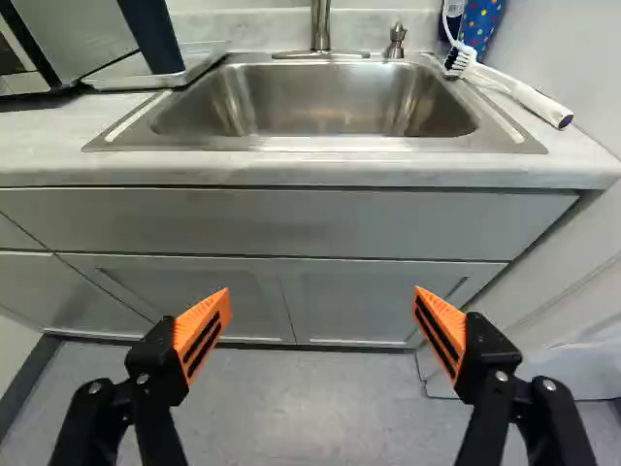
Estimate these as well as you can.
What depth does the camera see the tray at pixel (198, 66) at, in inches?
~20.3 inches.
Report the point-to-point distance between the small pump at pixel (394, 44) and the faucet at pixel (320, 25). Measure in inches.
~8.0 inches.
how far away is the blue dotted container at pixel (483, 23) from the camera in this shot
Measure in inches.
~19.9 inches.
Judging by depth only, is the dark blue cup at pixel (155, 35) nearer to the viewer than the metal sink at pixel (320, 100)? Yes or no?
Yes.
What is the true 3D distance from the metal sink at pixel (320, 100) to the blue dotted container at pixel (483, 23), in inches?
~16.1 inches.
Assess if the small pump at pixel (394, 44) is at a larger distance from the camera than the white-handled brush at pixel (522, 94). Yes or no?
Yes.
